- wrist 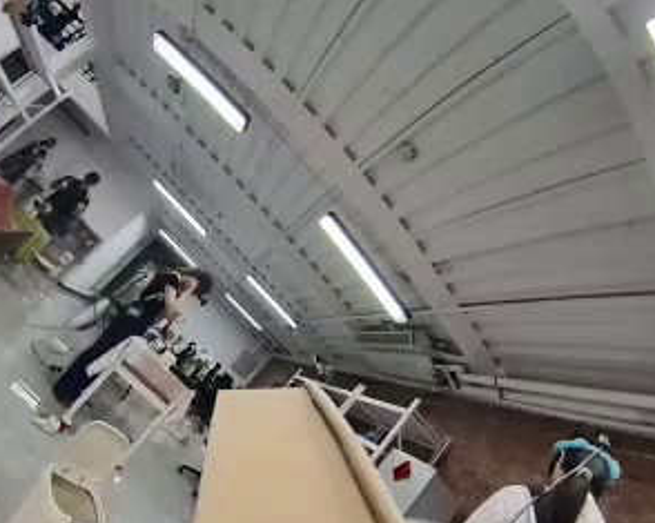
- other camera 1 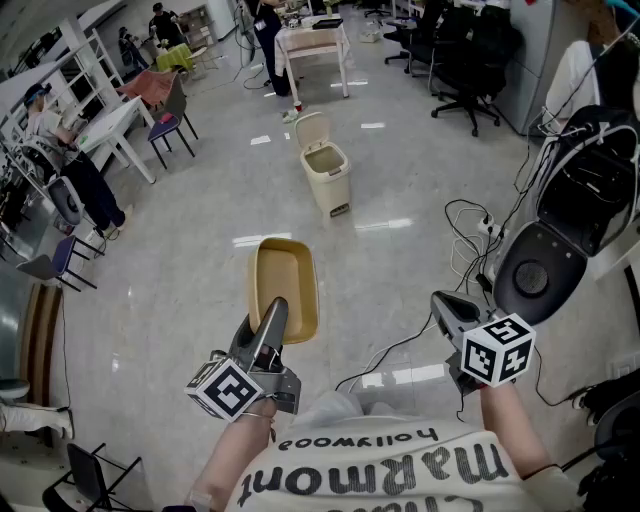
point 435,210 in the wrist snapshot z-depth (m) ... 2.56
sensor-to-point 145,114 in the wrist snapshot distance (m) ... 4.34
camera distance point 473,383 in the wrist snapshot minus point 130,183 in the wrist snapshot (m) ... -2.43
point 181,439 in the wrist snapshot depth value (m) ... 3.50
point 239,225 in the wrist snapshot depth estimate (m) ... 5.20
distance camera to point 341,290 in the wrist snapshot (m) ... 4.49
